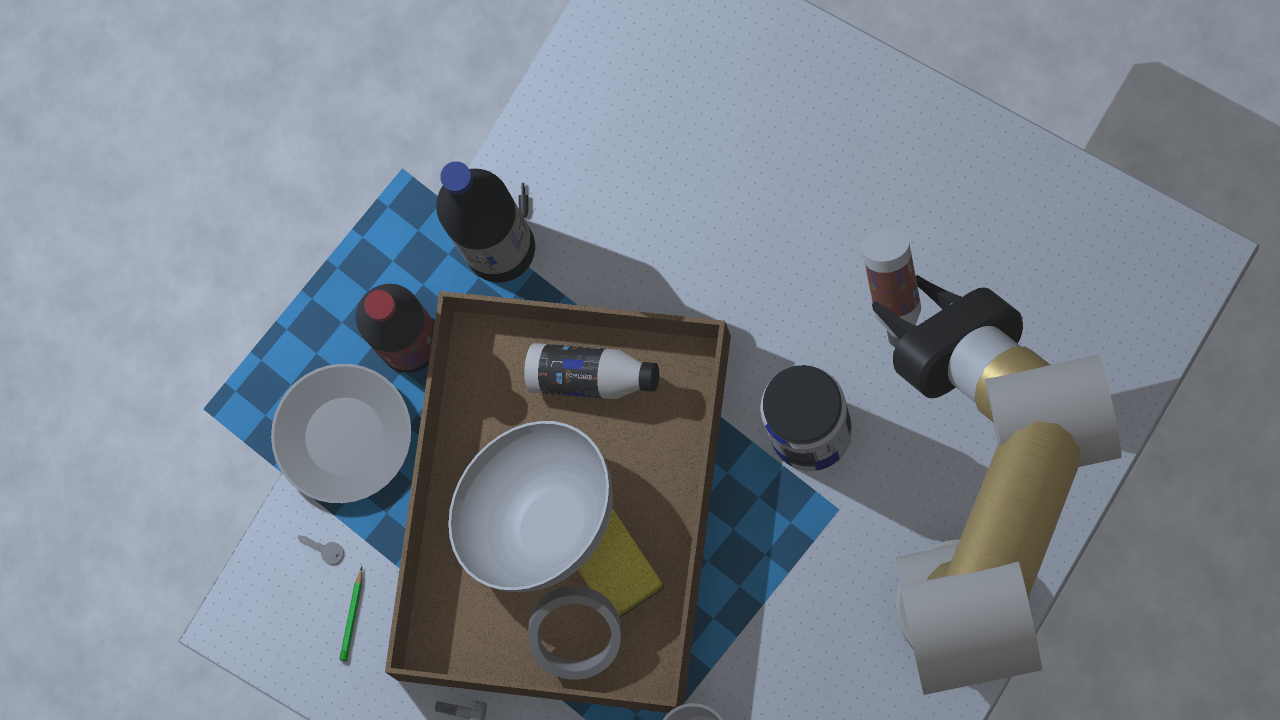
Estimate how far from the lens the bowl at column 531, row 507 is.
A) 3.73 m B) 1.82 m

A

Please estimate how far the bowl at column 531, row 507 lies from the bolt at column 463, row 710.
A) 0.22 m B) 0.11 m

A

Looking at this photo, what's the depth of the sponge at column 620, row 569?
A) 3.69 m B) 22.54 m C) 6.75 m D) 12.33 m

A

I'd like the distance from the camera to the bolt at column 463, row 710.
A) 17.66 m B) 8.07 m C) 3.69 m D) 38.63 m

C

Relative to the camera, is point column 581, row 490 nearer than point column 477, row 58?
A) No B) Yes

B

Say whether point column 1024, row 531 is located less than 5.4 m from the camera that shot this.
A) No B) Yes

B

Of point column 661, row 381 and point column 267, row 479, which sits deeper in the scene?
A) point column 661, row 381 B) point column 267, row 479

B

